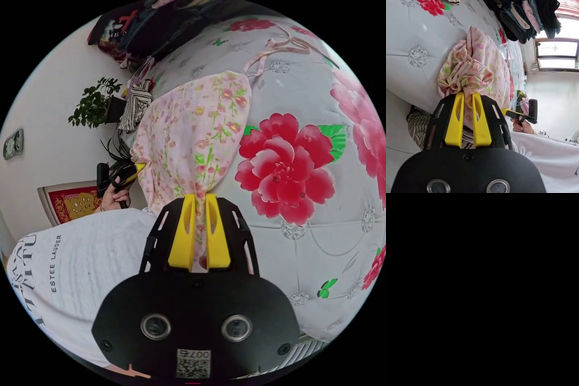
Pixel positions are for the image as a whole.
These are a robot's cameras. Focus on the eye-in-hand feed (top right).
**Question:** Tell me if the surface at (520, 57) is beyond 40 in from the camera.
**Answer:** yes

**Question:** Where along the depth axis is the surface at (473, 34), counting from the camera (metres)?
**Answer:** 0.174

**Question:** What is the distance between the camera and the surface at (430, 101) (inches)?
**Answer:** 5.1

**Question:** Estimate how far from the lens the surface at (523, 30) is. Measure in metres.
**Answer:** 0.541

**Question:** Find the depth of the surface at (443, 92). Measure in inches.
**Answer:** 5.4

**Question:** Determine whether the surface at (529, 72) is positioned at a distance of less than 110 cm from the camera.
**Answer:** no

